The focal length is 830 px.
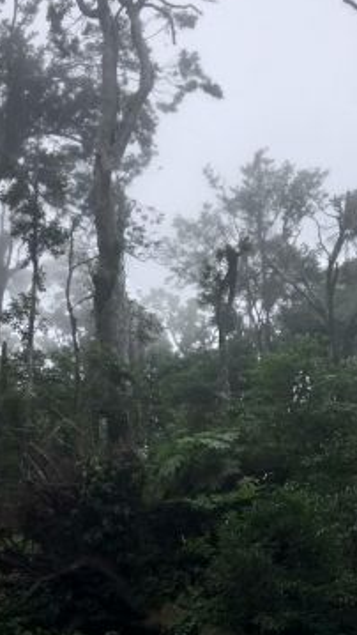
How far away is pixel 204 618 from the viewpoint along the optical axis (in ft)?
28.2

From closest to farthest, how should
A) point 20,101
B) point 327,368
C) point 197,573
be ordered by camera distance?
1. point 197,573
2. point 327,368
3. point 20,101

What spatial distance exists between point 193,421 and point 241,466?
151 inches

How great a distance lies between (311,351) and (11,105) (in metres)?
15.0

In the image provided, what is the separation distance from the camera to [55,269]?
54374mm

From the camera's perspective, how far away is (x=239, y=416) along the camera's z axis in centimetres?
1243

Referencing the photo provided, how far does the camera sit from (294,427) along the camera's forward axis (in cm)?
1071

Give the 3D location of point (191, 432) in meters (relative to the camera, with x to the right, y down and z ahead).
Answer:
(0.22, 1.95, 14.24)

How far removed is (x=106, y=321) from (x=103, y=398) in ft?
8.89

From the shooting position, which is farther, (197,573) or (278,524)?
(197,573)

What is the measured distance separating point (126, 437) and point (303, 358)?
4245 mm

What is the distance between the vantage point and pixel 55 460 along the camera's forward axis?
1095 cm

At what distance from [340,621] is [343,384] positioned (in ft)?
13.3

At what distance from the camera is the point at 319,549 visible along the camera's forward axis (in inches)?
324

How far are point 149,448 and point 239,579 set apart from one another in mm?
5305

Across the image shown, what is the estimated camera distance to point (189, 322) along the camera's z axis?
50669mm

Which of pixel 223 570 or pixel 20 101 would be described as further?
pixel 20 101

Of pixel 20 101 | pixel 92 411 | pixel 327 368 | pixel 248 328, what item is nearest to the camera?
pixel 327 368

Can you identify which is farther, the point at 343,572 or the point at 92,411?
the point at 92,411

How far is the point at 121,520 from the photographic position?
10.0 metres

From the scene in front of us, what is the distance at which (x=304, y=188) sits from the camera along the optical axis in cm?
3008

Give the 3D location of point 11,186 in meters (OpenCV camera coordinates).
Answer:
(-3.73, -2.92, 18.45)

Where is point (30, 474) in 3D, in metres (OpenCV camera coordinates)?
(-2.02, 2.15, 11.37)
